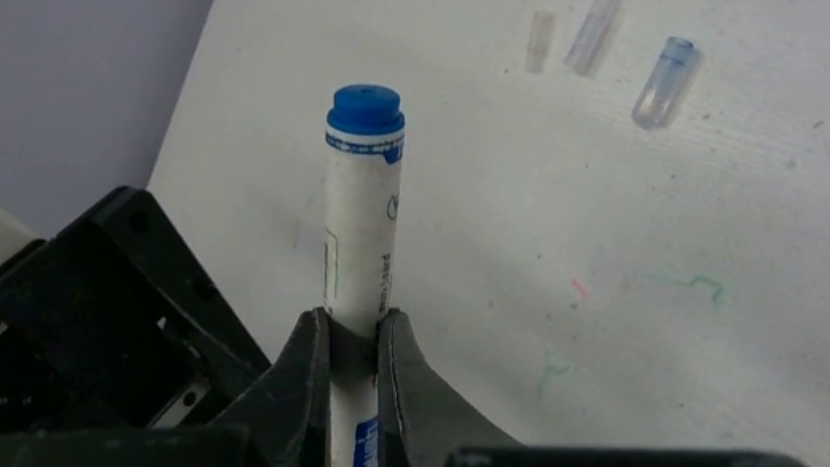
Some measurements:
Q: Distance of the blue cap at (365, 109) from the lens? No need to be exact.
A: It's 11 cm away.
